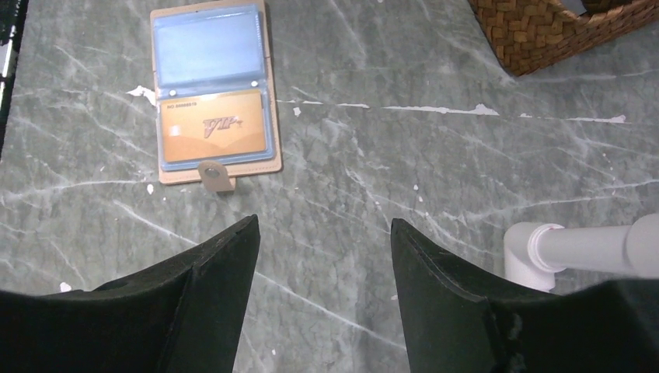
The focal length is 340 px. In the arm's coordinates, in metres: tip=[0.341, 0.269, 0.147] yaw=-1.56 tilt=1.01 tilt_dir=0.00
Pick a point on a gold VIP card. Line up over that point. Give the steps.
Gold VIP card: pixel (211, 123)
Going straight down, the gripper lands at: (328, 229)
Error right in the picture: about -0.098 m
Error up in the picture: about 0.088 m
Picture right, in the arm's axes = (cos(yaw), sin(yaw)) = (cos(-1.56), sin(-1.56)) = (0.011, -1.000)
Picture up, in the arm's axes = (-sin(yaw), cos(yaw)) = (1.000, 0.011)
Move = error right * picture right + error up * picture up = -0.098 * (0.011, -1.000) + 0.088 * (1.000, 0.011) = (0.087, 0.099) m
Target = tip + move = (0.341, 0.269) + (0.087, 0.099) = (0.428, 0.368) m
Distance to move = sqrt(0.087^2 + 0.099^2) = 0.132 m
Lined up before moving (within 0.02 m)? 0.132 >= 0.02, so no
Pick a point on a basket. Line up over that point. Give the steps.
Basket: pixel (536, 33)
Going straight down, the gripper lands at: (328, 229)
Error right in the picture: about 0.156 m
Error up in the picture: about 0.142 m
Picture right, in the arm's axes = (cos(yaw), sin(yaw)) = (cos(-1.56), sin(-1.56)) = (0.011, -1.000)
Picture up, in the arm's axes = (-sin(yaw), cos(yaw)) = (1.000, 0.011)
Move = error right * picture right + error up * picture up = 0.156 * (0.011, -1.000) + 0.142 * (1.000, 0.011) = (0.144, -0.154) m
Target = tip + move = (0.341, 0.269) + (0.144, -0.154) = (0.485, 0.115) m
Distance to move = sqrt(0.144^2 + (-0.154)^2) = 0.211 m
Lined up before moving (within 0.02 m)? 0.211 >= 0.02, so no
